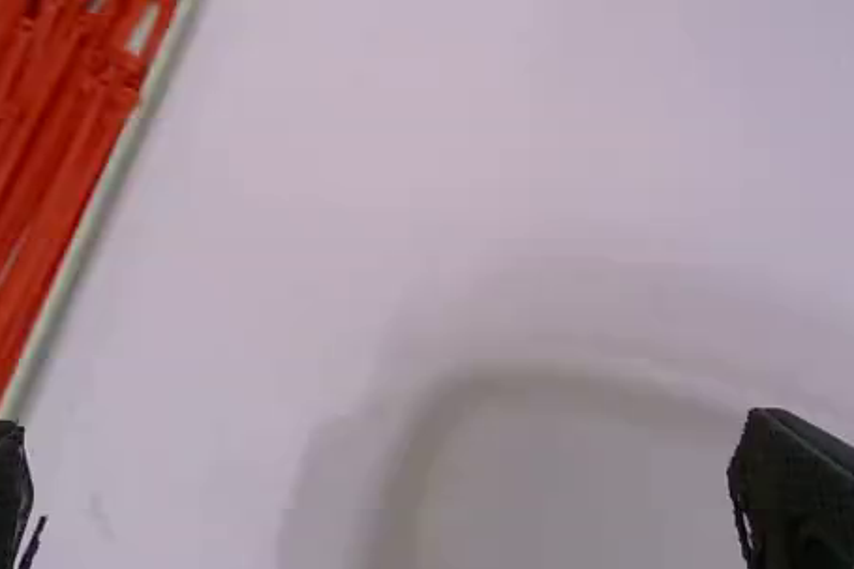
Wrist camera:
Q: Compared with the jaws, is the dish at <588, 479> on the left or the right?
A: The answer is right.
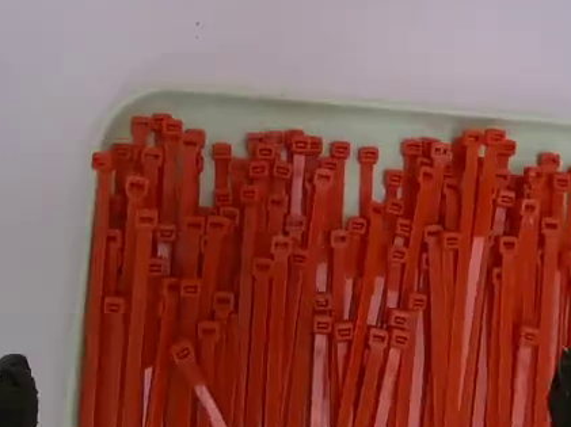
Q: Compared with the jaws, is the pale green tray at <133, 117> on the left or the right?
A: The answer is left.
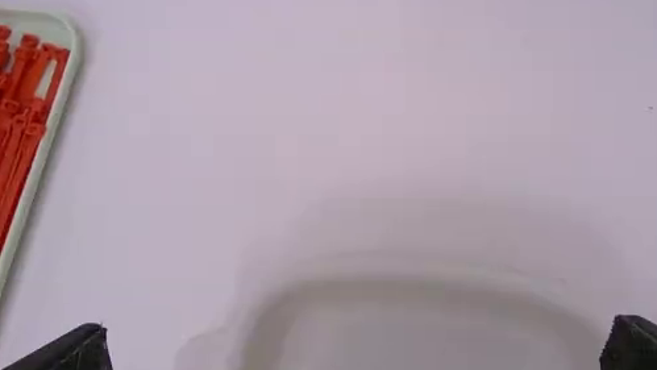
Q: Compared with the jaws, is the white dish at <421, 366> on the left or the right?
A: The answer is right.
